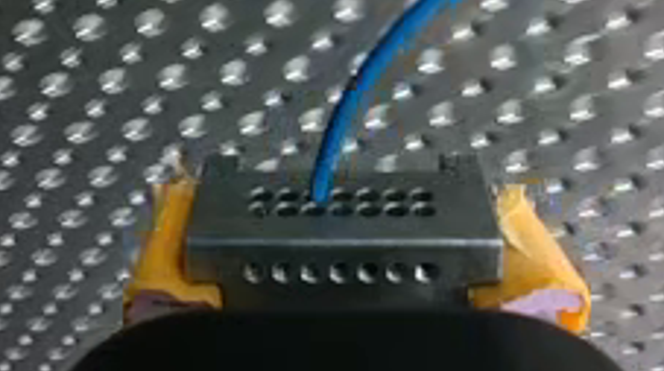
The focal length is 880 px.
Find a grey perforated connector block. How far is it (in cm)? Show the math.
Position in the image: (396, 246)
Endpoints: (188, 234), (498, 231)
Size in the image = √((498 − 188)² + (234 − 231)²) = 310 px
Actual size ≈ 4.0 cm
Depth = focal length × actual size / size in the image = 880 × 4.0 / 310 = 11.4 cm
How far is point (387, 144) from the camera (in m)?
0.270
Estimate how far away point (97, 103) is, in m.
0.283
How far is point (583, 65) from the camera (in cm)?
24.1
